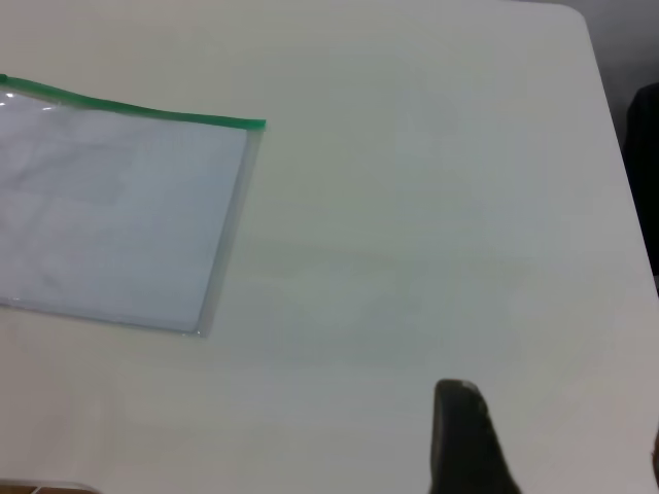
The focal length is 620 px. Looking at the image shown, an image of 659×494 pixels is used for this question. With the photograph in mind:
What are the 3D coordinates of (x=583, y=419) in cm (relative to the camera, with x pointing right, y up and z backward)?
(19.2, -12.4, -46.8)

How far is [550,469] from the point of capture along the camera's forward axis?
0.45 metres

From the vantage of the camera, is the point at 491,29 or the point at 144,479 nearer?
the point at 144,479

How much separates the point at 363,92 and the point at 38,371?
1.284 ft

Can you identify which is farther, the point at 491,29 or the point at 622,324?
the point at 491,29

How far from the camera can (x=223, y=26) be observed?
0.68 metres

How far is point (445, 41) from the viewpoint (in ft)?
2.21

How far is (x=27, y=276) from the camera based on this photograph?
1.700ft

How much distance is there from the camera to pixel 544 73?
653mm

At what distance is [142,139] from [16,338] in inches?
8.36

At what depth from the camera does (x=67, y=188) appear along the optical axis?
563mm

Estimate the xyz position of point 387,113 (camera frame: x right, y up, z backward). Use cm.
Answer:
(6.3, 13.7, -62.0)

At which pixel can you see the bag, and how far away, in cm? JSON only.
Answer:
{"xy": [113, 206], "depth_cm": 55.5}

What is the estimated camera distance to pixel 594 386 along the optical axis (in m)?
0.48

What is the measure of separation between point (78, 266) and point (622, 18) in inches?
25.65

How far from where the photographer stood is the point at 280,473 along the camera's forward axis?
1.457ft

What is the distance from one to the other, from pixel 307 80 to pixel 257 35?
0.08 meters

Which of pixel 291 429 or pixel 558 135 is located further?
pixel 558 135
